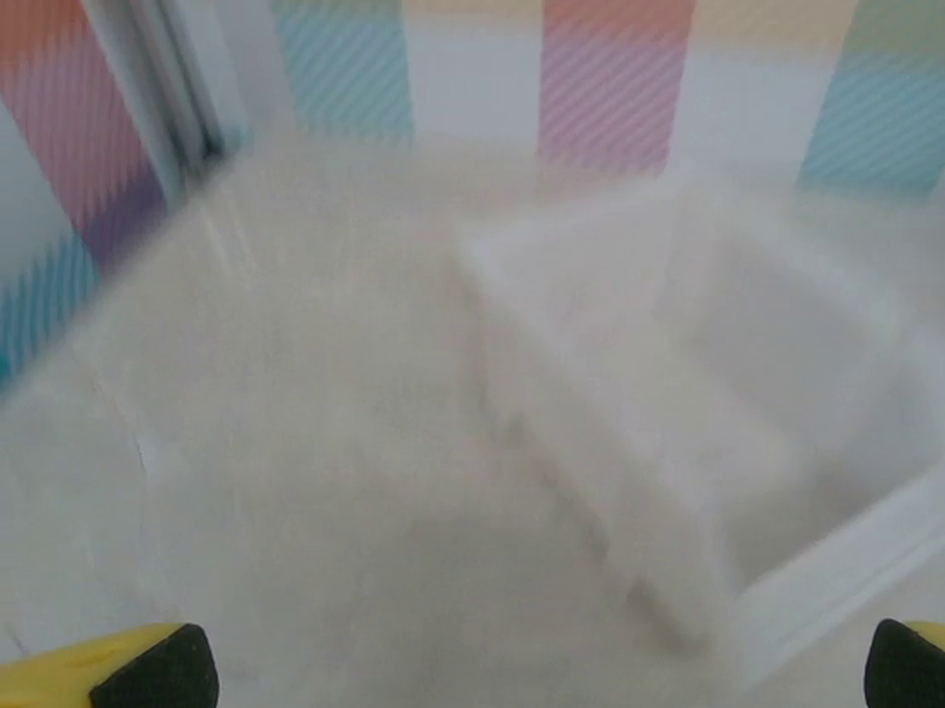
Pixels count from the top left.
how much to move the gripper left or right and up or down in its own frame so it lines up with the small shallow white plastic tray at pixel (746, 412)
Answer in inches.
3.8 inches right, 2.6 inches down
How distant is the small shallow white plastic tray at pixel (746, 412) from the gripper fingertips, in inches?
9.4 inches
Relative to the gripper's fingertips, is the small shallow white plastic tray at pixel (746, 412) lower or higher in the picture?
higher
